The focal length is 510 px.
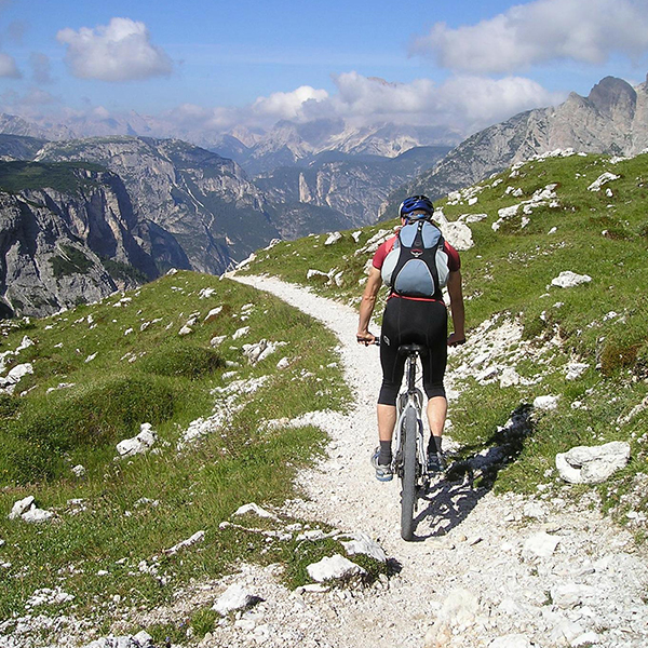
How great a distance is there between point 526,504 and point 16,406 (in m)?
17.7

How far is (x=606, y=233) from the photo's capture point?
88.1 feet

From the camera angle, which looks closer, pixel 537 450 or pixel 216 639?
pixel 216 639

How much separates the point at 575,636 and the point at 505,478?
14.2 ft

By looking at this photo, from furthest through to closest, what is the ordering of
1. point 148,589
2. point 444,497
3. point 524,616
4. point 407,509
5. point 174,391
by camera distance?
point 174,391, point 444,497, point 407,509, point 148,589, point 524,616

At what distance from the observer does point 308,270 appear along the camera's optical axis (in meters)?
42.7

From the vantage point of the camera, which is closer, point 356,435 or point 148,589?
point 148,589

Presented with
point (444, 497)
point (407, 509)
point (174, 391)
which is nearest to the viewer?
point (407, 509)

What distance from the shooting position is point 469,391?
1377 cm

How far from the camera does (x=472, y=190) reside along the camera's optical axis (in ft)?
183

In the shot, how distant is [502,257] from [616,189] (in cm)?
1665

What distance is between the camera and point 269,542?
23.6 ft

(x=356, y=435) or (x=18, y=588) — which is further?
(x=356, y=435)

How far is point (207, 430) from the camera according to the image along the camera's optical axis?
1523cm

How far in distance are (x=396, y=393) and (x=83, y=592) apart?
4884 millimetres

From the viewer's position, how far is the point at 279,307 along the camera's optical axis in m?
29.2

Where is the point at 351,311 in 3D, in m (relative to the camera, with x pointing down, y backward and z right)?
(-0.71, -29.22, 1.58)

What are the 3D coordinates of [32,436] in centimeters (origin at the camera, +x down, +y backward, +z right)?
(316, -1427, -815)

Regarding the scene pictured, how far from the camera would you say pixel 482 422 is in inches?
454

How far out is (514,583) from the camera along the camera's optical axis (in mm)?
5738

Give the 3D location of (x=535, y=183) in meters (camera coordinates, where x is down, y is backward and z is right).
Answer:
(-12.76, -46.12, 19.12)

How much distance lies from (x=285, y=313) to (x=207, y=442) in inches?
577

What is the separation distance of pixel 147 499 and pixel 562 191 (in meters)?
42.1
